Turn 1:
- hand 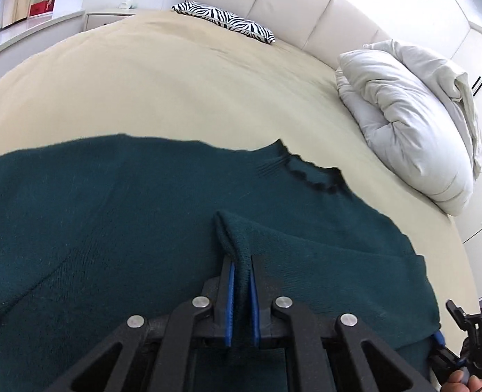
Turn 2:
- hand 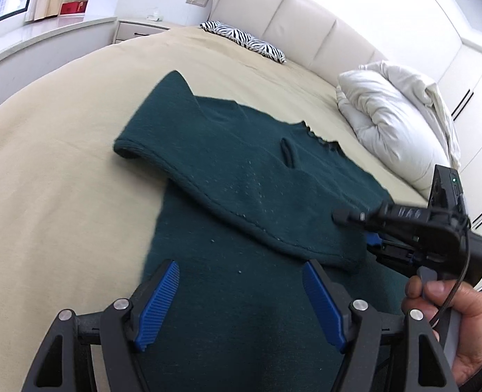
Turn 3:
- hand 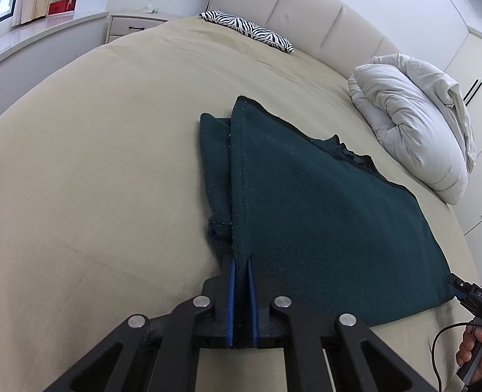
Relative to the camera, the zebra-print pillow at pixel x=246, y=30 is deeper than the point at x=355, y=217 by 71 centimeters.
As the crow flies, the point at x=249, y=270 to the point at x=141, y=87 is 25 centimeters.
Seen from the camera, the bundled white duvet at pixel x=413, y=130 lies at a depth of 45 centimeters.
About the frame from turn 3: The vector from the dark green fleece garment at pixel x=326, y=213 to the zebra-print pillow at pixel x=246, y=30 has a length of 116 centimeters.
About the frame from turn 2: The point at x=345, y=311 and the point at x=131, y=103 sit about 28 centimeters from each other.
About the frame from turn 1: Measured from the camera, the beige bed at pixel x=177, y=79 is 26 centimeters away.
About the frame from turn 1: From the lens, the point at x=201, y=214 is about 14 centimeters away.
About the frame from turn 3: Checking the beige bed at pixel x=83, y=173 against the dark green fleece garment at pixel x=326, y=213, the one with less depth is the beige bed.
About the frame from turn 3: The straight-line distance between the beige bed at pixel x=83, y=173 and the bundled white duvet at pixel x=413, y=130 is 72 centimeters.
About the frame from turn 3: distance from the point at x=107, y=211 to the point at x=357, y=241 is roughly 21 centimeters
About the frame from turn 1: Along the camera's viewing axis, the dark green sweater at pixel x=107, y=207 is 12 centimeters out.
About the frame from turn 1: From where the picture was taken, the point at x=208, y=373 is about 9 centimeters away.
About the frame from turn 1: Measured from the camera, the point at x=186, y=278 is 12 centimeters away.
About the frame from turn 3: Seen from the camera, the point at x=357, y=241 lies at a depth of 18 centimeters.
